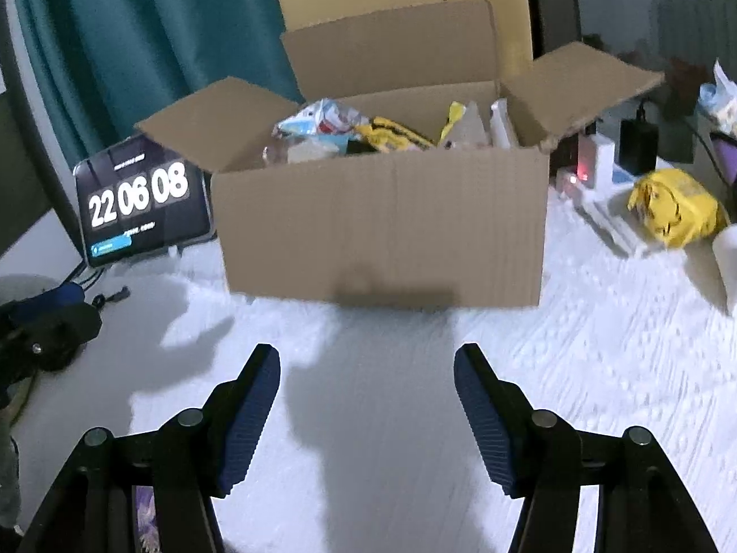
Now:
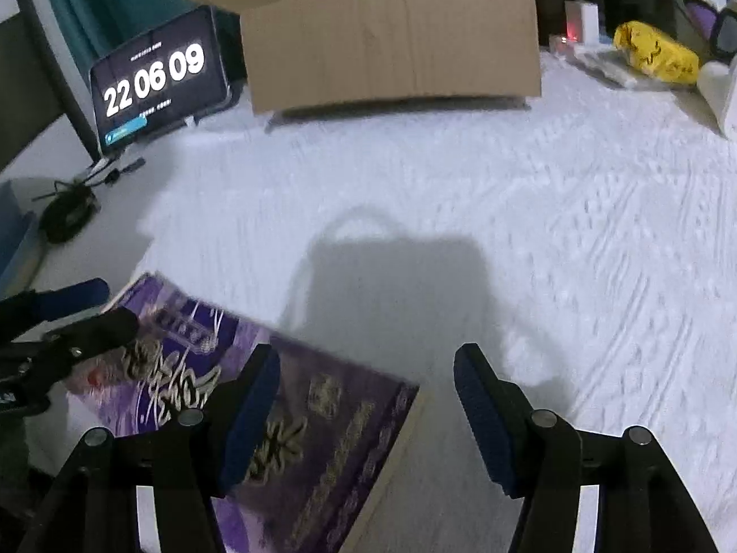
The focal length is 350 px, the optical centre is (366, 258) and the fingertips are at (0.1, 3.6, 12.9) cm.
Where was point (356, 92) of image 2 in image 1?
[334, 290]
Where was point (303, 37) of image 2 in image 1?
[276, 222]
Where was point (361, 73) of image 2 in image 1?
[341, 268]
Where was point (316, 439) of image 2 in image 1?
out of view
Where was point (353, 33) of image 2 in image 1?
[333, 221]
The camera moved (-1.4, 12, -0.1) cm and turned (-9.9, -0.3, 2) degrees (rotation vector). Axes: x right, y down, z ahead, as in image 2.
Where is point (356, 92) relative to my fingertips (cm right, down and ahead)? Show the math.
Same point in image 1: (334, 290)
Lens distortion: too large to triangulate
Depth by eye ~ 27.4 cm
Right of the camera ~ -0.8 cm
Down from the camera ~ -14.1 cm
From the fingertips = (right, down, depth) - fingertips = (-0.8, -14.1, 27.4) - (0.1, 3.6, 12.9) = (-0.9, -17.7, 14.5) cm
Would closing now pinch that exact spot? no
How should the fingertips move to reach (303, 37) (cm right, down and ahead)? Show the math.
Same point in image 1: (276, 222)
Lens distortion: too large to triangulate
Depth by eye ~ 25.6 cm
Right of the camera ~ -5.5 cm
Down from the camera ~ -19.1 cm
From the fingertips = (right, down, depth) - fingertips = (-5.5, -19.1, 25.6) - (0.1, 3.6, 12.9) = (-5.6, -22.7, 12.7) cm
Would closing now pinch that exact spot? no
